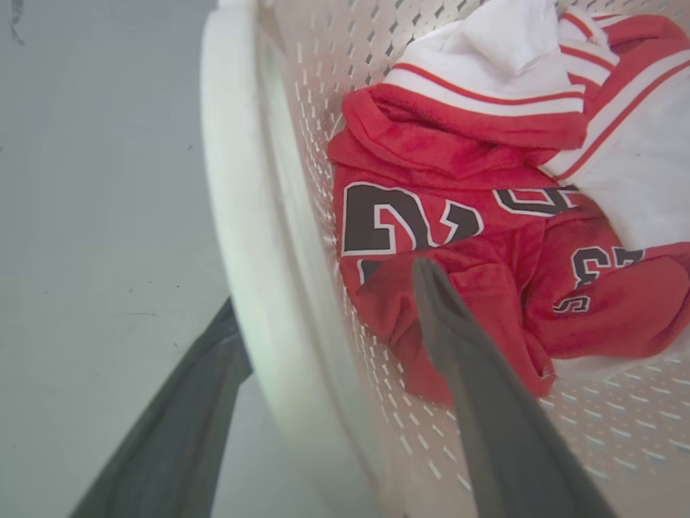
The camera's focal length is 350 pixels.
Guess how far the red jersey near (440, 216) is from the lens.
A) 36.7 centimetres
B) 19.6 centimetres
B
In this photo, does the basket near (685, 403) lie less than 28 centimetres from the point the shot was taken from?
A) Yes
B) No
A
What depth does the camera see point (663, 137) at?
A) 18.3 centimetres
B) 36.9 centimetres
A
